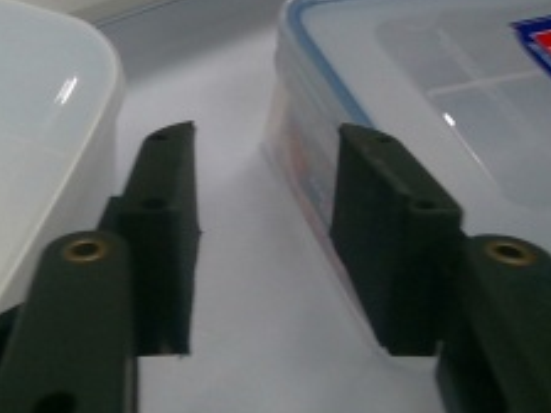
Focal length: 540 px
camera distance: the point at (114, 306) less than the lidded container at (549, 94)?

Yes.

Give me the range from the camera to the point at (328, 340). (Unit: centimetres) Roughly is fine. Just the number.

19

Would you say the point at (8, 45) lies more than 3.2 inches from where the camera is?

Yes.

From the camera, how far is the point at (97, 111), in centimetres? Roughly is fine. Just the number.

14

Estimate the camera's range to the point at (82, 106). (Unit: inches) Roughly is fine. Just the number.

6

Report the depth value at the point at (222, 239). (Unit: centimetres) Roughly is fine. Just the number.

20

